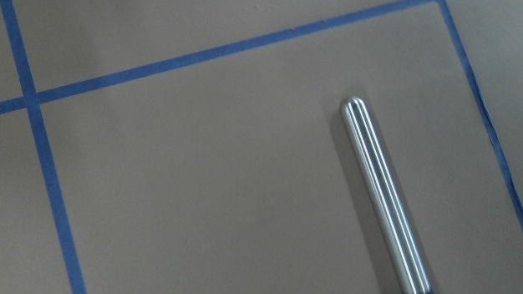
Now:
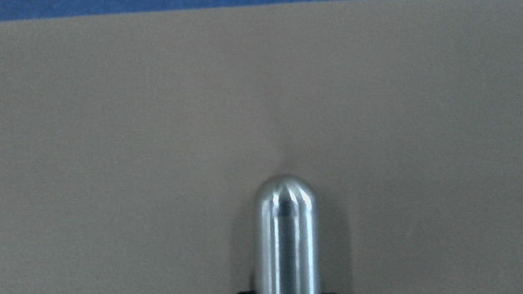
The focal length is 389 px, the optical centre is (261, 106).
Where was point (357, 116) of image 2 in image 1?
[363, 72]
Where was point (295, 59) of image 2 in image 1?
[332, 53]
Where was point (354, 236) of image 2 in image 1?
[375, 120]
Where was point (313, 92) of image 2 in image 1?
[343, 65]
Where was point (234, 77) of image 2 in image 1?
[310, 66]
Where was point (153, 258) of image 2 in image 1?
[298, 150]
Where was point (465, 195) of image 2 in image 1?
[412, 94]
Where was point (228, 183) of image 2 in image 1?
[320, 111]
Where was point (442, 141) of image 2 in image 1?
[397, 75]
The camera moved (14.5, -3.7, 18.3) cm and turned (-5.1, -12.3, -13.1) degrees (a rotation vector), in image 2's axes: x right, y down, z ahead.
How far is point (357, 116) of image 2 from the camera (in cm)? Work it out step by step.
Same point in image 1: (363, 72)
Lens distortion: small
Corrected for the turn = (363, 72) rotated by (5.1, 12.3, 13.1) degrees = (470, 69)
Disparity in x = 470 - 357 = 113 px
Pixels from centre = 470 - 261 = 209 px
Depth = (focal length * move right - pixels from centre * move ahead) / disparity = (389 * 14.5 - 209 * 18.3) / 113 = (5640.5 - 3824.7) / 113 = 1815.8 / 113 = 16.1 cm
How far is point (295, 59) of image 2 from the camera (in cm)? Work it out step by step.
Same point in image 1: (332, 53)
Lens distortion: small
Corrected for the turn = (332, 53) rotated by (5.1, 12.3, 13.1) degrees = (440, 42)
Disparity in x = 440 - 295 = 145 px
Pixels from centre = 440 - 261 = 179 px
Depth = (focal length * move right - pixels from centre * move ahead) / disparity = (389 * 14.5 - 179 * 18.3) / 145 = (5640.5 - 3275.7) / 145 = 2364.8 / 145 = 16.3 cm
